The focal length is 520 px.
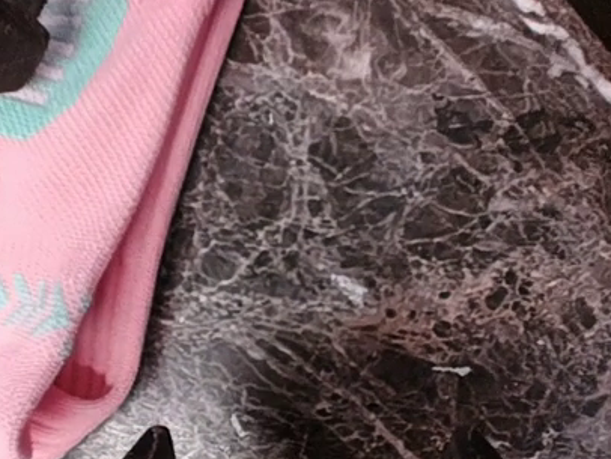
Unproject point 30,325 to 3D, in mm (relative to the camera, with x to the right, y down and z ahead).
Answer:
(-58, 19, 96)

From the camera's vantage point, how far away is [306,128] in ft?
0.380

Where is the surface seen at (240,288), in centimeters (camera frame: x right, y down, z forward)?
(-1.5, 1.3, 11.4)

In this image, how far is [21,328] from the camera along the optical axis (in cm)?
9.7

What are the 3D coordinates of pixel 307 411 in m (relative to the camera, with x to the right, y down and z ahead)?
(0.000, 0.040, 0.110)

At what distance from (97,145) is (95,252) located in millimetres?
23

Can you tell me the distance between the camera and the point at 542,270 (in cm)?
10.8

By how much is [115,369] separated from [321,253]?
0.172 feet

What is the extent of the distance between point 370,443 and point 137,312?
59 mm

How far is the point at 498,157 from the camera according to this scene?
11.1 centimetres

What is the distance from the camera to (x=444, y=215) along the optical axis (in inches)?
4.38

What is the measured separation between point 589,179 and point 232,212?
84mm

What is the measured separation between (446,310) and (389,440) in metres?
0.032

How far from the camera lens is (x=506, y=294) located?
10.8cm

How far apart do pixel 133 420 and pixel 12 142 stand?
0.071 meters

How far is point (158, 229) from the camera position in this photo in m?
0.109

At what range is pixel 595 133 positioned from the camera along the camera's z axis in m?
0.110

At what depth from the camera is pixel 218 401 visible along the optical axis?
0.112 meters
